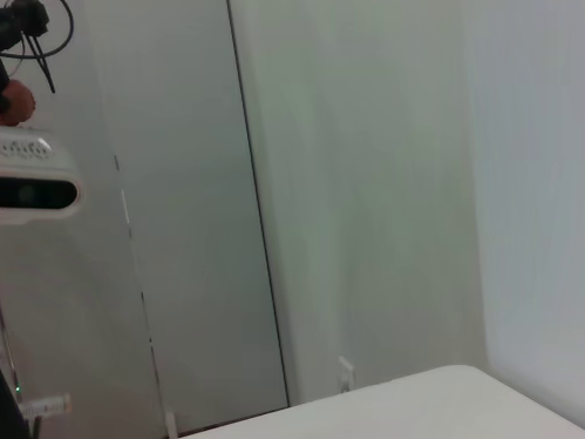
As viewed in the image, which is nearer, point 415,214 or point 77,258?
point 415,214

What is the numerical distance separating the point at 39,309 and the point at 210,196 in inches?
23.01

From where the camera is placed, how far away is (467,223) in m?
1.037

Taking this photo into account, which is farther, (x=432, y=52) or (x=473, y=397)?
(x=432, y=52)

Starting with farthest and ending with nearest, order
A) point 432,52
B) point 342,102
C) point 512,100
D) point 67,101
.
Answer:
point 67,101
point 342,102
point 432,52
point 512,100

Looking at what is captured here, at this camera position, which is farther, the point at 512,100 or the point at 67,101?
the point at 67,101

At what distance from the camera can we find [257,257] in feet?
7.094

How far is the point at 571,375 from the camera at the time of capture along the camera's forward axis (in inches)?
26.28

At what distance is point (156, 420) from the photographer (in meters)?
2.195

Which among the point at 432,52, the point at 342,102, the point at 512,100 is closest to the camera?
the point at 512,100

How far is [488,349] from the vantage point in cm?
80.7

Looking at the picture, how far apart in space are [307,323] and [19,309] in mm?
844

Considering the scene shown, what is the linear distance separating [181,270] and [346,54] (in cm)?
100.2

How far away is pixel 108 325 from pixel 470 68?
1635 mm

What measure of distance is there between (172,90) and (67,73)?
287 millimetres

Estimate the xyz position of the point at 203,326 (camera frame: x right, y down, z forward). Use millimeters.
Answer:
(-269, 325, 2169)

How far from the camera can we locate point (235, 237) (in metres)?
2.143

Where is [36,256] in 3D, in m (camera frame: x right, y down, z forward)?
(-0.726, 0.105, 2.074)

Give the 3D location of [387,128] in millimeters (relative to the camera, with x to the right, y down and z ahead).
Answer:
(168, -161, 1245)

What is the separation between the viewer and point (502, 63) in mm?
691

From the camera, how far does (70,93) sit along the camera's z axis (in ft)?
6.644

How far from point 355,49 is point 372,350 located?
0.615 meters

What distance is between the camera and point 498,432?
0.671 metres
